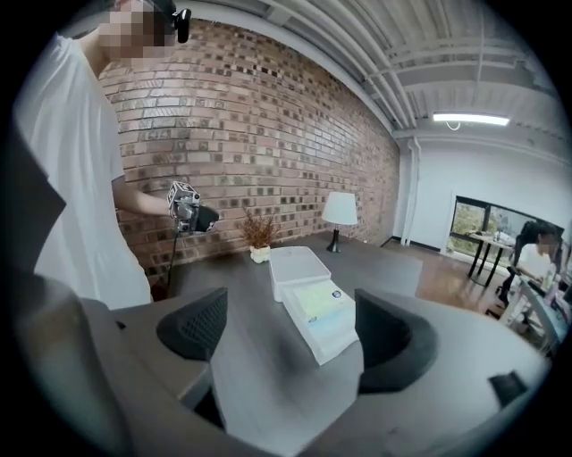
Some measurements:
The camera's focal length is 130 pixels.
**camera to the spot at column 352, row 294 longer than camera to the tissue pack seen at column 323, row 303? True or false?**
true

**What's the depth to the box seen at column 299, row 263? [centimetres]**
51.6 centimetres

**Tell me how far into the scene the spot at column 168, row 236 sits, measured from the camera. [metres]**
0.540 metres

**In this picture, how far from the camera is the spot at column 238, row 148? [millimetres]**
648 millimetres

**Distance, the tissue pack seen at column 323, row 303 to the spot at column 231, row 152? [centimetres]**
77.8 centimetres

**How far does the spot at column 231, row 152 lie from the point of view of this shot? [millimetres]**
631 millimetres

